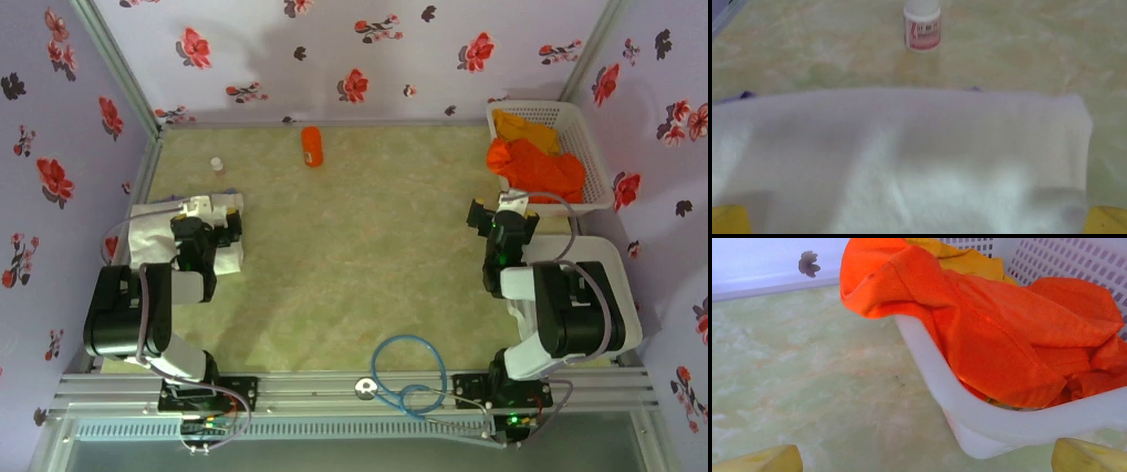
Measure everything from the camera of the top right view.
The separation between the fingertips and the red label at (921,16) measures 17.1cm.
